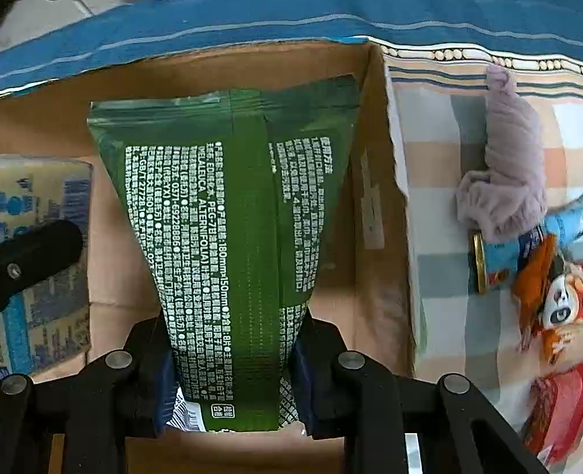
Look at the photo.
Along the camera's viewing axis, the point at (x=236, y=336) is 8.7 cm out.
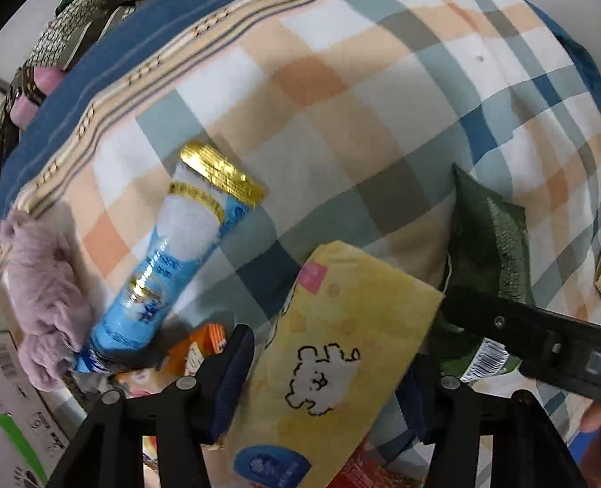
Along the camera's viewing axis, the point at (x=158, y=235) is 10.9 cm out.
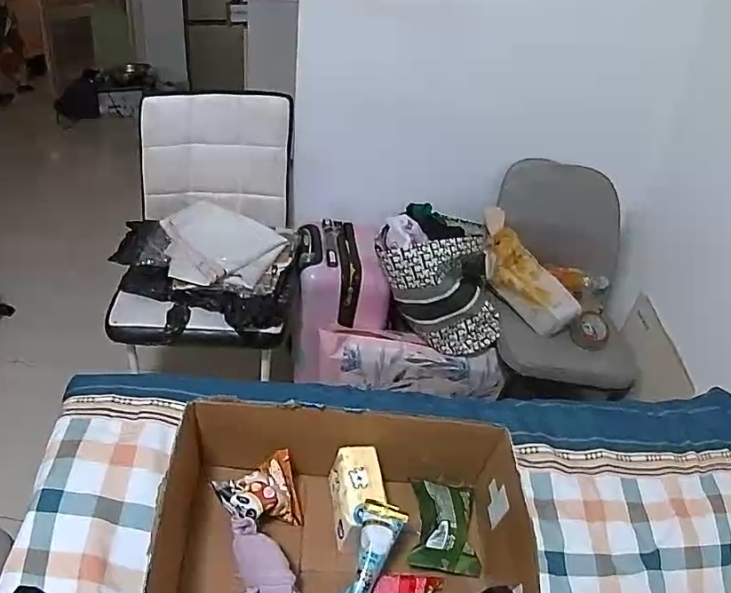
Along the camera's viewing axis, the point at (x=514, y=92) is 130.7 cm out.
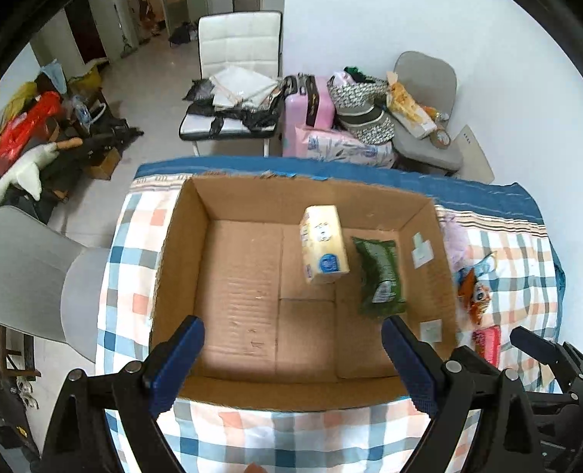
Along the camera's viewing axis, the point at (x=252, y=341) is 28.4 cm out.
